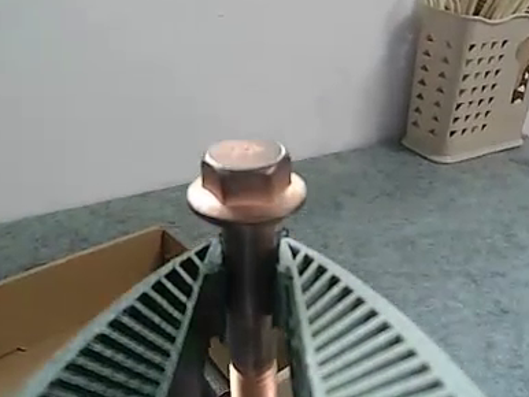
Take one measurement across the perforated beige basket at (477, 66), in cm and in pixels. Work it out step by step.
Physical size ≈ 15.2 cm
Edges: (469, 157), (486, 21)
Size in the image = √((486 − 469)² + (157 − 21)²) = 137 px
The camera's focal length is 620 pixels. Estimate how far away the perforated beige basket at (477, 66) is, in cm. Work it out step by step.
Depth = focal length × physical size / size in the image = 620 × 15.2 / 137 = 68.8 cm
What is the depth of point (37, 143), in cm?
49.0
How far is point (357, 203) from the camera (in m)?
0.575
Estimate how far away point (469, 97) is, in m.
0.648
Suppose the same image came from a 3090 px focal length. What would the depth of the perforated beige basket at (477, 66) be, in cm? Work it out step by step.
Depth = focal length × physical size / size in the image = 3090 × 15.2 / 137 = 342.8 cm
